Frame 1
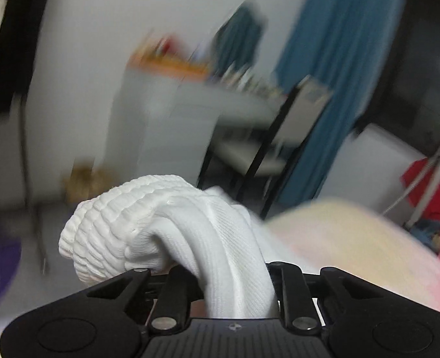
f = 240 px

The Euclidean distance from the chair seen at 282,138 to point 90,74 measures 110.2 cm.
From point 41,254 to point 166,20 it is 139.0 cm.
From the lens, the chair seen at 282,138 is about 125.5 cm away.
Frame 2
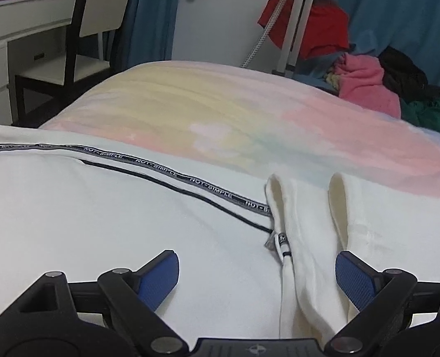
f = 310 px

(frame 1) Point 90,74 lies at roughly 108.9 cm from the camera.
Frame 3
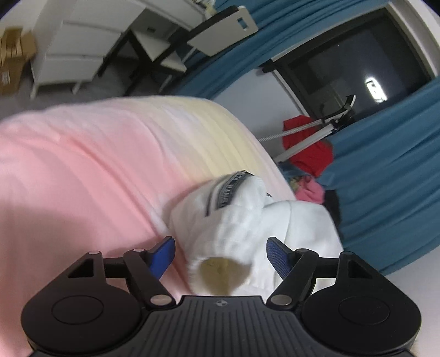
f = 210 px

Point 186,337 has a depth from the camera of 4.5 cm.
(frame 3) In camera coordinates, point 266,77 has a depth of 149.5 cm.
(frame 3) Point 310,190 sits 136.4 cm from the camera.
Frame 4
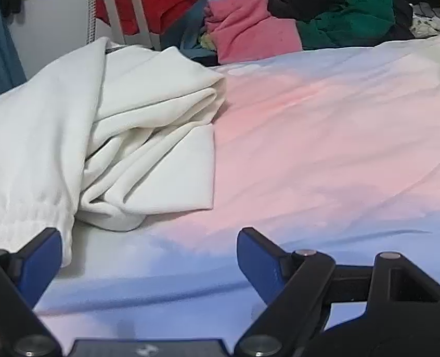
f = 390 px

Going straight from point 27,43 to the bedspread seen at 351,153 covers 179.6 cm.
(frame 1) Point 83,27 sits 92.0 cm from the camera.
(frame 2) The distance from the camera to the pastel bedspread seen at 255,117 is 47.9 cm.
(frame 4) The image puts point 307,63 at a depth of 56.1 cm.
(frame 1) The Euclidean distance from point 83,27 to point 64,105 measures 43.3 cm.
